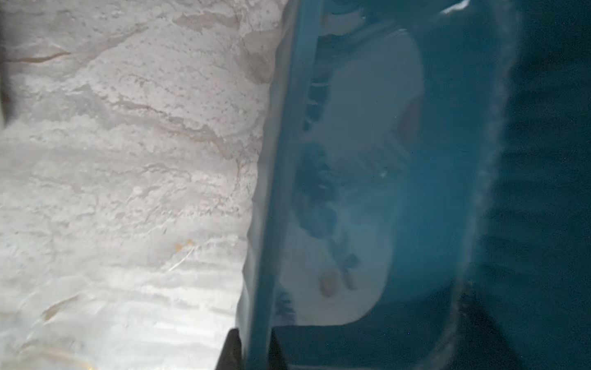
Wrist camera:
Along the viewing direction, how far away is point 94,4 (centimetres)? 13 cm.
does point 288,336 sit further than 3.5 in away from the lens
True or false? True.
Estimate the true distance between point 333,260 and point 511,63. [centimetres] 15 cm.
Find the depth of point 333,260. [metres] 0.17 m.
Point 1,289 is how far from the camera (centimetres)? 13 cm.
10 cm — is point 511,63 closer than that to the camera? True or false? False.
